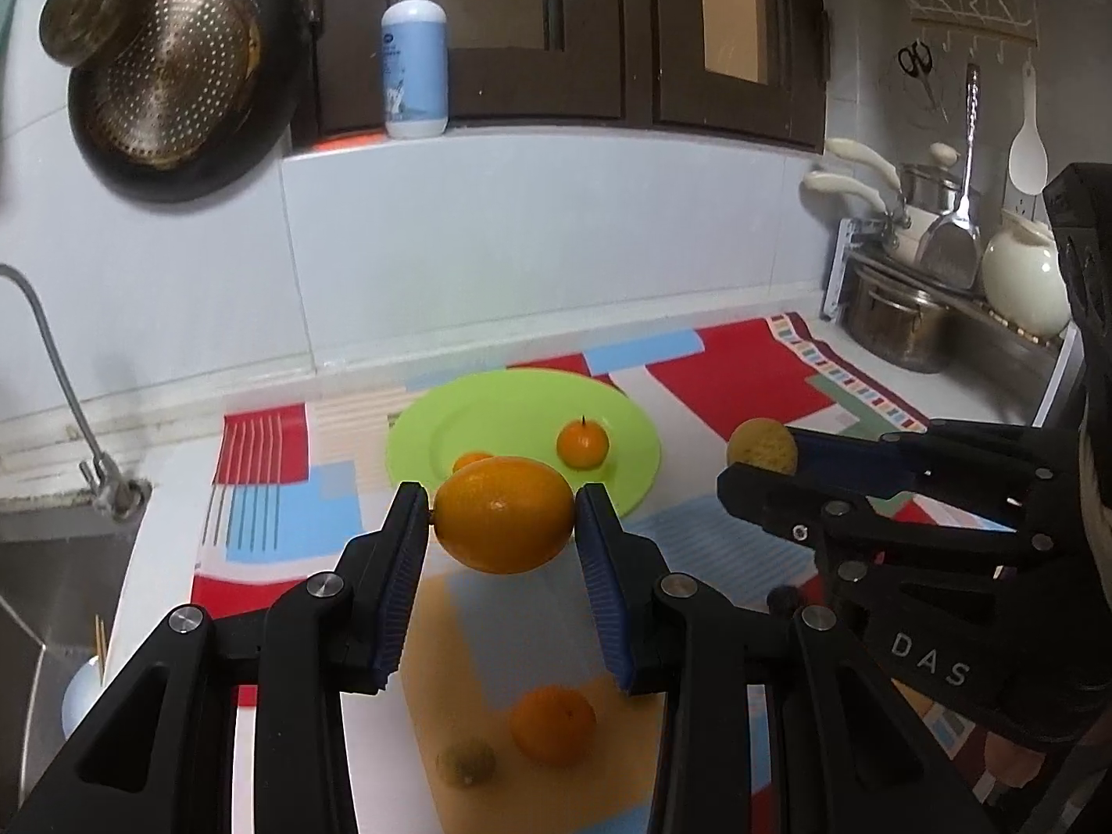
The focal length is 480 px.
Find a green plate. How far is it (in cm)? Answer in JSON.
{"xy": [508, 412], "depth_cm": 43.5}
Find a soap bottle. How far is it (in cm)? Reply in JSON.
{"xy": [412, 24], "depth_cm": 32.8}
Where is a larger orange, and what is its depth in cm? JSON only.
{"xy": [504, 514], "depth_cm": 10.7}
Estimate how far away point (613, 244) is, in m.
0.488
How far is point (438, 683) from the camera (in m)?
0.222
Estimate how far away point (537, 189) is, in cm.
43.5
